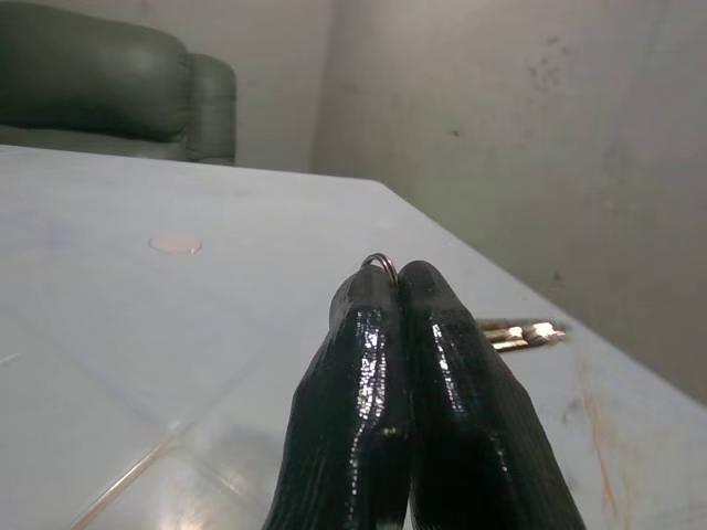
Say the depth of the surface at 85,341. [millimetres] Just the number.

290

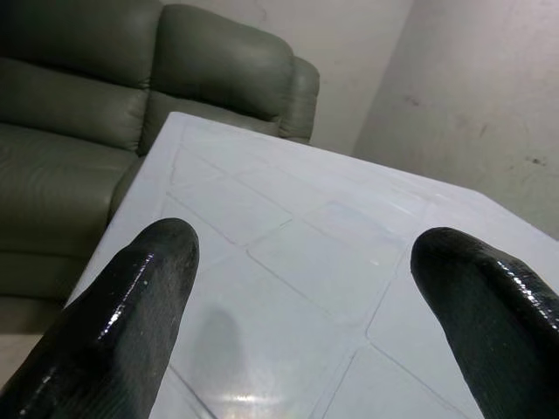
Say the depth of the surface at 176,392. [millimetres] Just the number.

164

